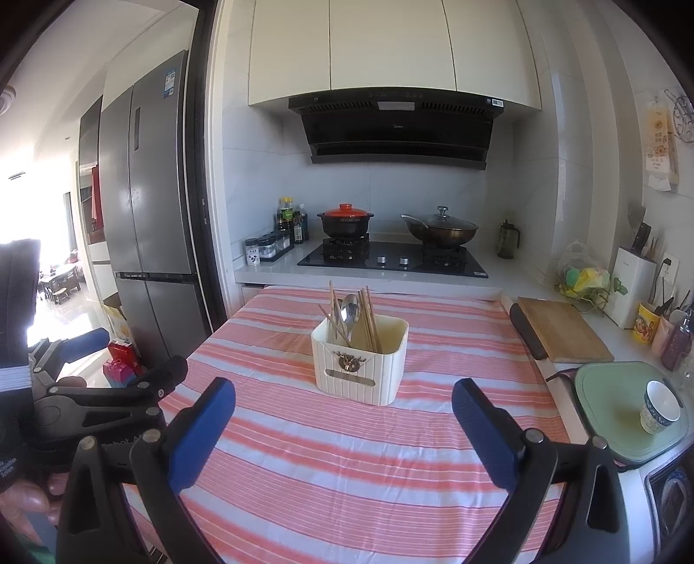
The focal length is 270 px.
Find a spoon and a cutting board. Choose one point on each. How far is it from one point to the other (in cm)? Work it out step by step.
Spoon: pixel (350, 310), depth ~ 54.0 cm
Cutting board: pixel (567, 339), depth ~ 47.8 cm
Gap across the image ~ 54.5 cm
Depth gap = 54.0 - 47.8 = 6.2 cm
Total distance = sqrt(gap across the image**2 + depth gap**2) = sqrt(54.5**2 + 6.2**2) = 54.9 cm
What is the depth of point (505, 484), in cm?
6.2
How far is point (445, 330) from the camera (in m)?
0.695
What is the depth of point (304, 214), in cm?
140.4
